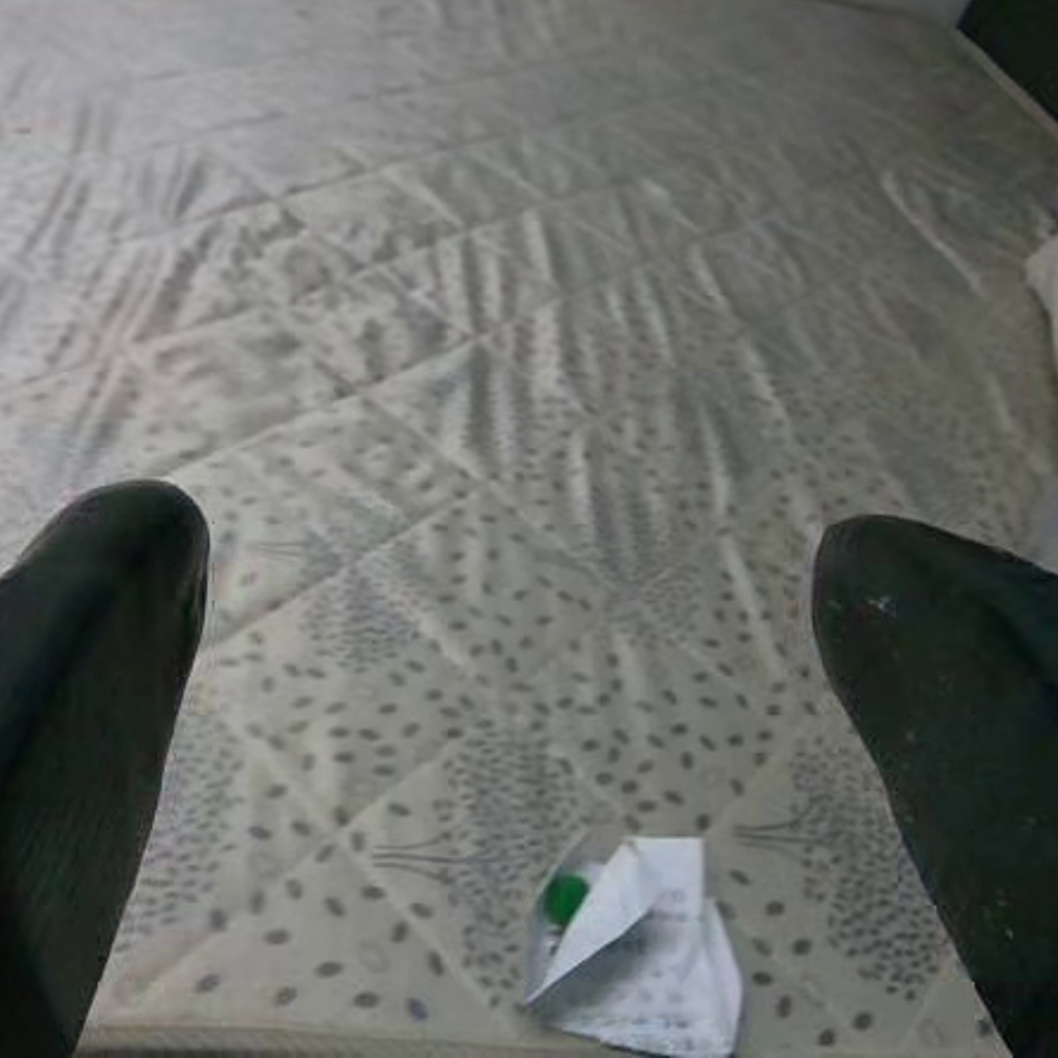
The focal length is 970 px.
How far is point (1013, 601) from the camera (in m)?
0.076
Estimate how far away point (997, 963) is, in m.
0.074
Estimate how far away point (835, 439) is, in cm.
64.2
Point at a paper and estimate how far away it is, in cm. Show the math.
Position in the image: (639, 975)
Edges: (534, 948), (730, 948)
Span in pixels = 730 - 534 = 196 px
Physical span ≈ 7.5 cm
Depth = focal length · physical span / span in pixels = 970 · 7.5 / 196 = 37.1 cm
